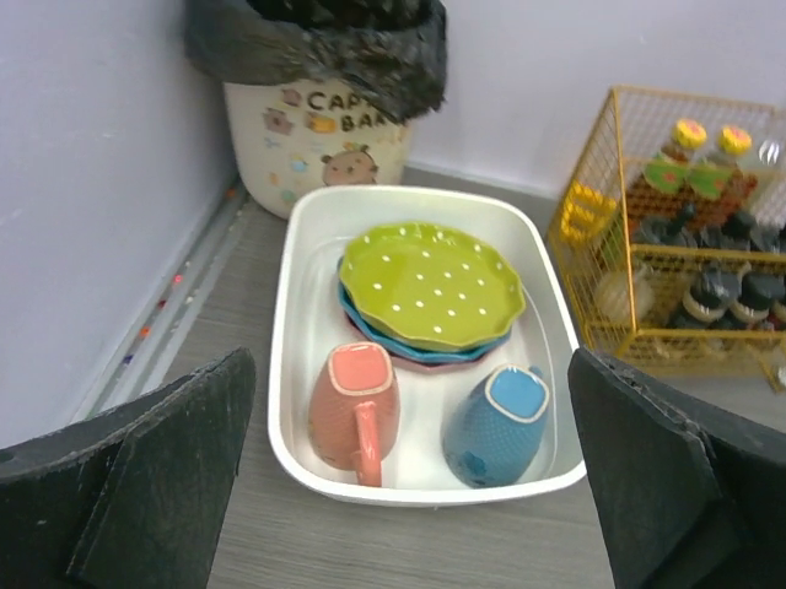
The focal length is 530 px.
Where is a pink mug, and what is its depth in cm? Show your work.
Position in the image: (353, 410)
Edges: (308, 414), (398, 414)
Apparent size = 398 - 308 = 90 px
Real size ≈ 7.3 cm
Depth = focal length × real size / apparent size = 530 × 7.3 / 90 = 43.0 cm
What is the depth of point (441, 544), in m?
0.441
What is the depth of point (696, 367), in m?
0.602
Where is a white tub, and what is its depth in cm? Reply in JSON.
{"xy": [338, 211], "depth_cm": 59.4}
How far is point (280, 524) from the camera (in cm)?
42.9
